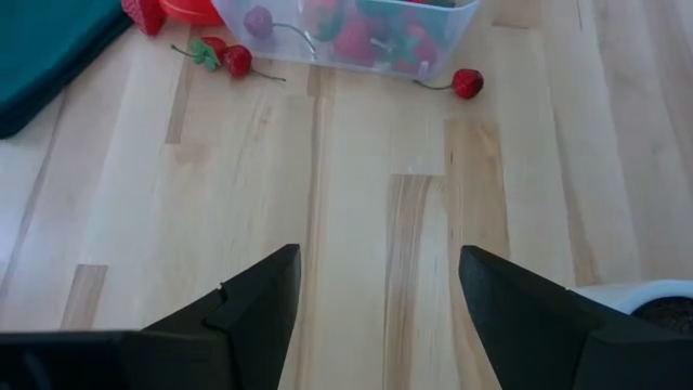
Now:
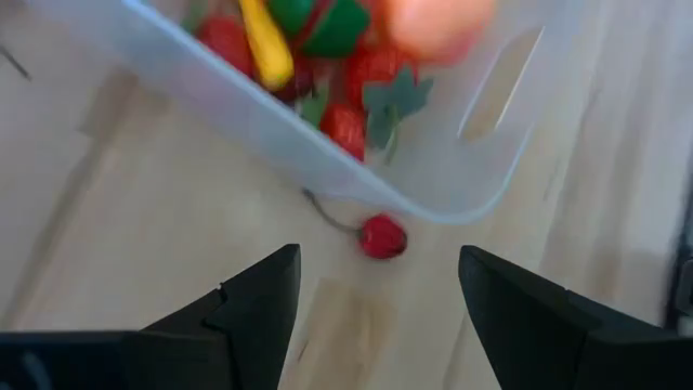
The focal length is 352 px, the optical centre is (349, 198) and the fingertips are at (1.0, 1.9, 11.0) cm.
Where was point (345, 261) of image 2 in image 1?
[451, 107]
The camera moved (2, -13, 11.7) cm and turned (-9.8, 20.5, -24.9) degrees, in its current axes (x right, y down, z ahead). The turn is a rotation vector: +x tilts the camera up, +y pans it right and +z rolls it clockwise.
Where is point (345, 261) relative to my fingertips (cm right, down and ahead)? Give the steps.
Same point in image 1: (451, 107)
Lens distortion: small
Corrected for the turn = (451, 107) rotated by (9.8, -20.5, 24.9) degrees = (369, 73)
Parallax in y = 73 - 261 = -188 px
Pixels from centre = 73 - 198 = -125 px
Depth = (focal length × move down - pixels from centre × move ahead) / parallax = (352 × (-13) - (-125) × 11.7) / (-188) = (-4576 - (-1462.5)) / (-188) = -3113.5 / (-188) = 16.6 cm
Right of the camera = (x - centre x) × depth / focal length = (345 - 349) × 16.6 / 352 = -0.2 cm
Down from the camera = (y - centre y) × depth / focal length = (261 - 198) × 16.6 / 352 = 3.0 cm
From the fingertips = (right, down, depth) - fingertips = (-0.2, 3.0, 16.6) - (1.0, 1.9, 11.0) = (-1.2, 1.1, 5.6) cm
Is that point where the fingertips would close? no
